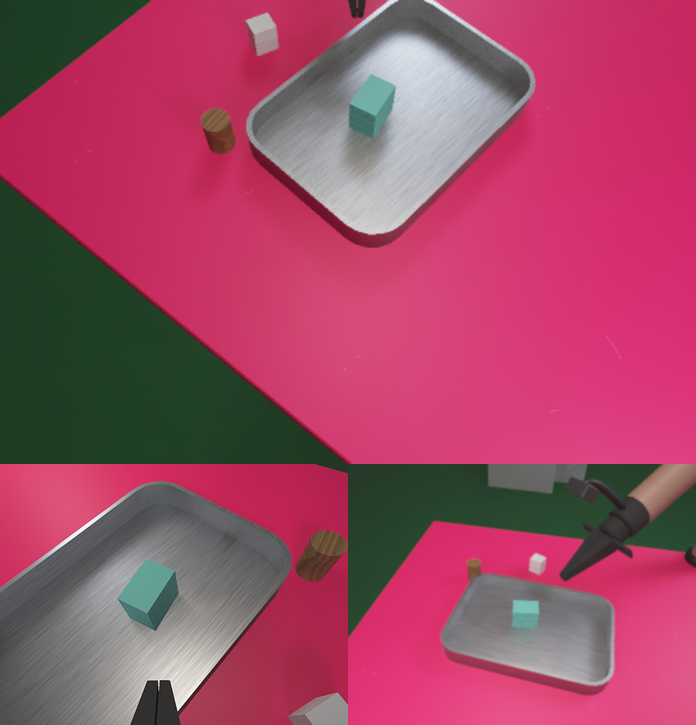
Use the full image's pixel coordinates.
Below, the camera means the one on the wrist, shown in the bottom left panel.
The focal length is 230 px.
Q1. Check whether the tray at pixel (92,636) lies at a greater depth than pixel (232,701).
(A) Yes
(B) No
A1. A

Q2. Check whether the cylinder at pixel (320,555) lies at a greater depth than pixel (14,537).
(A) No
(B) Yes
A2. A

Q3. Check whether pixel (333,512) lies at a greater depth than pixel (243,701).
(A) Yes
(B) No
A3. A

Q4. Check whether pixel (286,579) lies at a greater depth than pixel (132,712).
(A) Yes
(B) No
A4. A

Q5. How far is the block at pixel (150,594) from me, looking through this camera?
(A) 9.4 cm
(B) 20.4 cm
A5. B

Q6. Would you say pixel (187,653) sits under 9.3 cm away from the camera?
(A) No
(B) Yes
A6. A

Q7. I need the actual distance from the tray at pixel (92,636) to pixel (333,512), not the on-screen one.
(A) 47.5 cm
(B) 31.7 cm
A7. B

